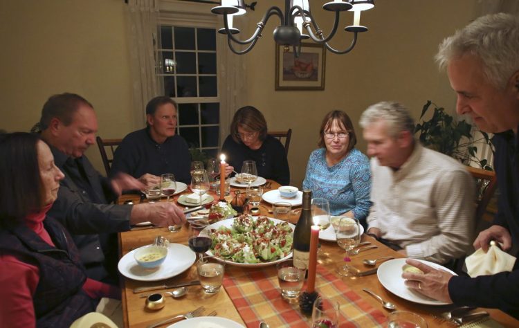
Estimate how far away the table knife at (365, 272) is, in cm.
120.3
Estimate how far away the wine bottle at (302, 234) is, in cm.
120.8
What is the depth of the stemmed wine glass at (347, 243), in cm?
123.7
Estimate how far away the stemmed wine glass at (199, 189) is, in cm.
183.6
